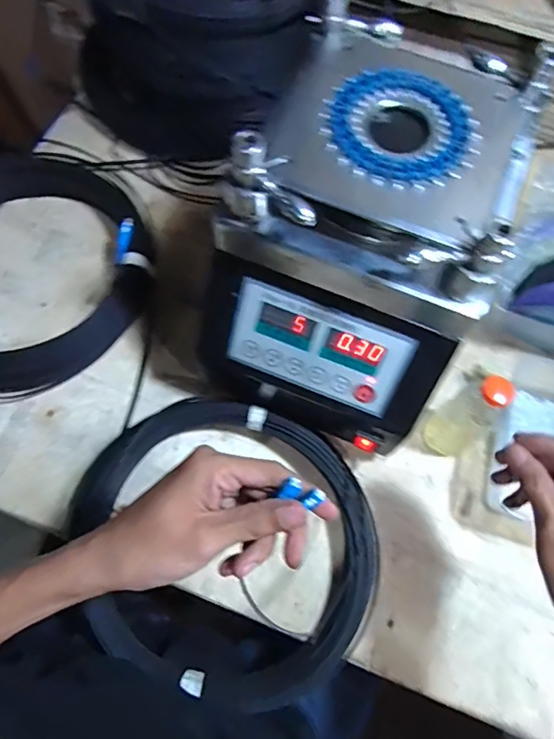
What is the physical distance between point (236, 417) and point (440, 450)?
232mm

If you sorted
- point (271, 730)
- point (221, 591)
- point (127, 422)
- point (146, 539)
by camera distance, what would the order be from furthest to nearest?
point (127, 422) > point (221, 591) > point (271, 730) > point (146, 539)

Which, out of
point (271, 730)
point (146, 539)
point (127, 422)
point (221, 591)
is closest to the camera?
point (146, 539)

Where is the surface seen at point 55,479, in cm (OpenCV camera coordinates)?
(-23.3, 11.6, 53.2)

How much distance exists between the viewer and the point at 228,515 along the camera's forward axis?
0.305 meters

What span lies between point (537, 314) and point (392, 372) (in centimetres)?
20.9

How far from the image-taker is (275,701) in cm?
45.5

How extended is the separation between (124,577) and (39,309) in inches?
16.49

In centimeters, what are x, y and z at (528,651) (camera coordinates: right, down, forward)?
(24.5, 27.5, 49.3)

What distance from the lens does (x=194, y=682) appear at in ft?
1.497

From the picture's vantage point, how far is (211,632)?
1.823 ft

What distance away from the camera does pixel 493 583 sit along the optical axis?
0.523 m

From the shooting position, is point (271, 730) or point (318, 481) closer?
point (271, 730)

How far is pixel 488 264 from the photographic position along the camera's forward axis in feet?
1.109

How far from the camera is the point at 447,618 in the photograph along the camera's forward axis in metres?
0.508

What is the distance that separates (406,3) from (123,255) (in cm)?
55.0

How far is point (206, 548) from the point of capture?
300mm

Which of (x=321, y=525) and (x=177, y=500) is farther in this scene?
(x=321, y=525)

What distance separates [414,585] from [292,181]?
0.410 metres

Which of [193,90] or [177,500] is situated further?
[193,90]

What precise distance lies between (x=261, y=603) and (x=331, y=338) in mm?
278

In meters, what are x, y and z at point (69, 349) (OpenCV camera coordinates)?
(-0.231, -0.022, 0.563)

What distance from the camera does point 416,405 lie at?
17.59 inches
